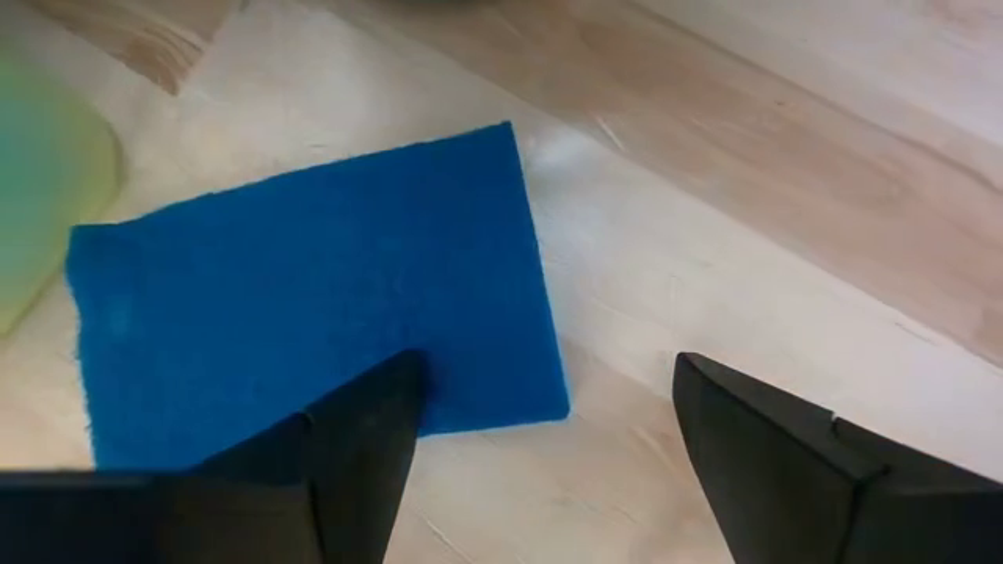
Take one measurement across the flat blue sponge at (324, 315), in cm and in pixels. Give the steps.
Actual size ≈ 11.0 cm
Edges: (82, 368), (540, 269)
Apparent size = √((540 - 82)² + (368 - 269)²) = 469 px
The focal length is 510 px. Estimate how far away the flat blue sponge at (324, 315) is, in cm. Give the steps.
Distance from the camera = focal length × actual size / apparent size = 510 × 11.0 / 469 = 12.0 cm
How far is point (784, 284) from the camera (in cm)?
11.0
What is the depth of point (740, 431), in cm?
8.0
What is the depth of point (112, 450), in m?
0.118
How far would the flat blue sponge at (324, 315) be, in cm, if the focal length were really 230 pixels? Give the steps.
Distance from the camera = focal length × actual size / apparent size = 230 × 11.0 / 469 = 5.4 cm
